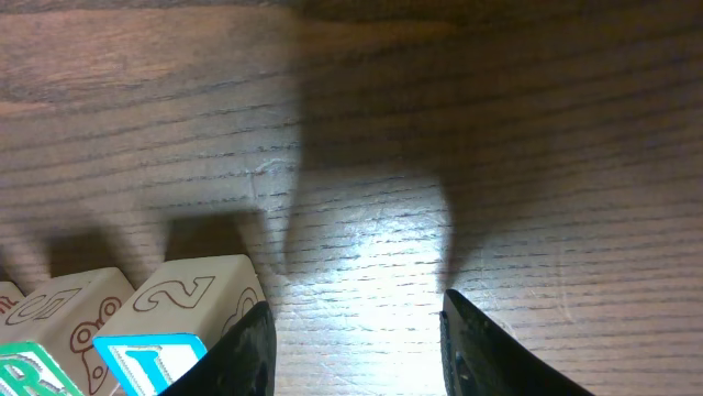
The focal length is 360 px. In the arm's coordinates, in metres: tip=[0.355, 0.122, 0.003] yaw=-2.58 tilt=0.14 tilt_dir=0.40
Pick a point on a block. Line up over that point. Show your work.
Block: pixel (201, 292)
Going straight down, the gripper lands at: (353, 295)
Gap right in the image ≈ -0.037 m
Gap up in the image ≈ 0.010 m
Image right, in the arm's axes = (cos(yaw), sin(yaw)) = (cos(-2.58), sin(-2.58)) = (-0.846, -0.533)
Image up, in the arm's axes = (-sin(yaw), cos(yaw)) = (0.533, -0.846)
Move = gap right * image right + gap up * image up = -0.037 * (-0.846, -0.533) + 0.010 * (0.533, -0.846) = (0.037, 0.011) m
New position = tip + move = (0.355, 0.122) + (0.037, 0.011) = (0.392, 0.133) m
Distance to move = sqrt(0.037^2 + 0.011^2) = 0.039 m
Lined up before moving (within 0.02 m)? 0.039 >= 0.02, so no
